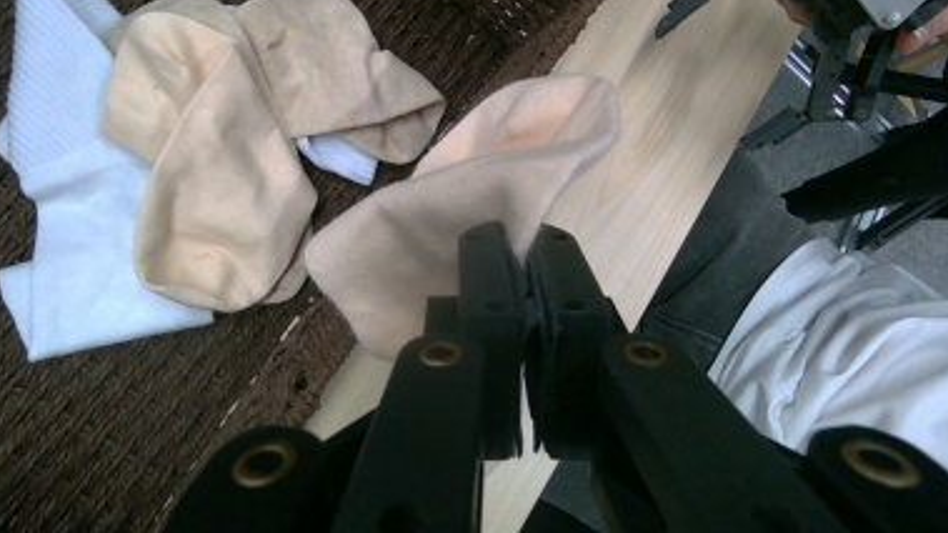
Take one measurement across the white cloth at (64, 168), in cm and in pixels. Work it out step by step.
Physical span ≈ 15.7 cm
Opposite edges: (17, 15), (118, 340)
Span in the image = √((118 − 17)² + (340 − 15)²) = 340 px
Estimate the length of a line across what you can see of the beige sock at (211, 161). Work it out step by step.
Physical span ≈ 14.4 cm
Opposite edges: (181, 19), (242, 308)
Span in the image = √((242 − 181)² + (308 − 19)²) = 295 px
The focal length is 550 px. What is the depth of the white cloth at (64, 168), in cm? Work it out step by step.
Depth = focal length × physical span / span in the image = 550 × 15.7 / 340 = 25.4 cm
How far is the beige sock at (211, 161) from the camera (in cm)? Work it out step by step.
Depth = focal length × physical span / span in the image = 550 × 14.4 / 295 = 26.8 cm
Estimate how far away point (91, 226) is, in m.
0.27
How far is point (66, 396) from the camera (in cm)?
26.7
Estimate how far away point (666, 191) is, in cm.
39.4
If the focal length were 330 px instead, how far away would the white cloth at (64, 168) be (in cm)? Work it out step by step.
Depth = focal length × physical span / span in the image = 330 × 15.7 / 340 = 15.2 cm
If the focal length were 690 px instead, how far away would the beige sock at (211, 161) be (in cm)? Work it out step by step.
Depth = focal length × physical span / span in the image = 690 × 14.4 / 295 = 33.7 cm
